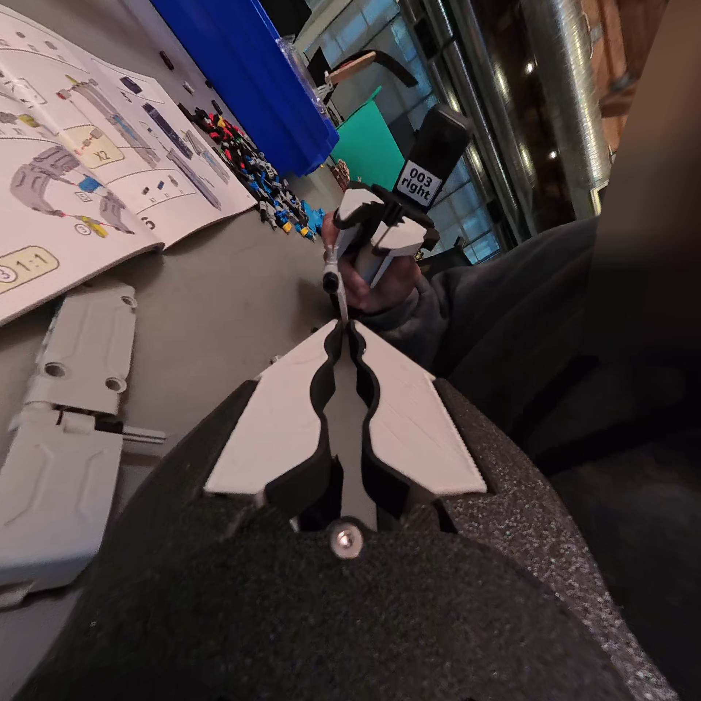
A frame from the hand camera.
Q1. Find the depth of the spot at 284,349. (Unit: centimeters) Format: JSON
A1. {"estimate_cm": 24.2}

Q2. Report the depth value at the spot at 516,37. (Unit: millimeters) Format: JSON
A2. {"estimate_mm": 3828}

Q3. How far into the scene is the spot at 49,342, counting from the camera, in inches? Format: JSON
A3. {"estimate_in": 3.8}

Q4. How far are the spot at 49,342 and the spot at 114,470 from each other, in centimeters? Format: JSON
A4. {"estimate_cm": 4.9}

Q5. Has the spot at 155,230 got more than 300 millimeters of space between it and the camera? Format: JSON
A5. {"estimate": false}

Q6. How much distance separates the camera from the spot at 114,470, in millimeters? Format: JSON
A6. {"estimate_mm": 89}

